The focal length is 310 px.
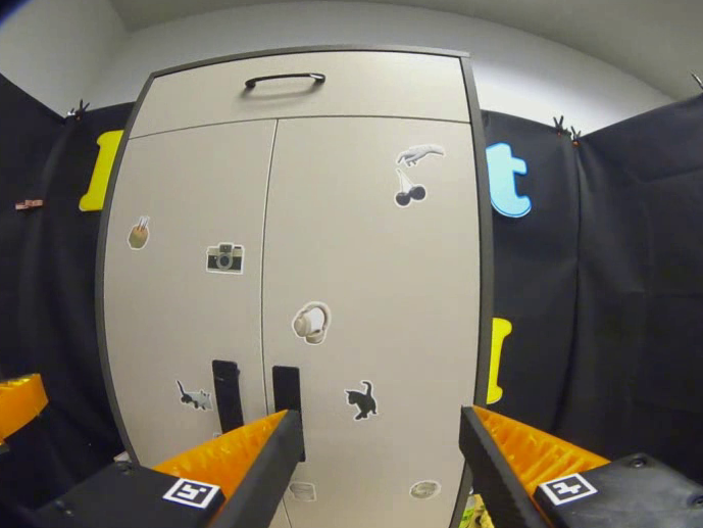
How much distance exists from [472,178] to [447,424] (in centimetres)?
32.6

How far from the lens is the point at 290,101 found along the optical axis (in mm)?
337

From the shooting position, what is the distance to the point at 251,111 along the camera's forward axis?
1.111 ft

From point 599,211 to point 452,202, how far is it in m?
0.677

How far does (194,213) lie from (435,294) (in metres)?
0.295

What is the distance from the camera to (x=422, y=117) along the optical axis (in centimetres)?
32.6

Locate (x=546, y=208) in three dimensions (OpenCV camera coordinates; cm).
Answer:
(57.3, -19.8, 77.1)

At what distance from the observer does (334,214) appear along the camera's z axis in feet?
1.058

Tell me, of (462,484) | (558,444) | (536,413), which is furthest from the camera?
(536,413)

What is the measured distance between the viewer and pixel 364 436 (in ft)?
1.003

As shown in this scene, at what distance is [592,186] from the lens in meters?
0.662

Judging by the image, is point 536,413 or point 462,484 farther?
point 536,413

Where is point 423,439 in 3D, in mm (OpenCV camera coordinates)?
(82, 236, 303)

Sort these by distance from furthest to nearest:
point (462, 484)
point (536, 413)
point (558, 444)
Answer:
point (536, 413) > point (462, 484) > point (558, 444)

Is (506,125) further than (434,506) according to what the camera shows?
Yes

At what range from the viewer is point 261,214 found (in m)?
0.325

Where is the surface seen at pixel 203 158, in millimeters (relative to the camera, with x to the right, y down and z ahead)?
(-189, -152, 333)

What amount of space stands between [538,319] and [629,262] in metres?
0.340

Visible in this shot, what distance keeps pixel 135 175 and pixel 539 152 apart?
3.403 ft

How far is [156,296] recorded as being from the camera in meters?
0.323

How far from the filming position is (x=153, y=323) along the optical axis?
1.052 ft

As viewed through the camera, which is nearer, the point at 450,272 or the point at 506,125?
the point at 450,272

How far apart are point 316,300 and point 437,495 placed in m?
0.358
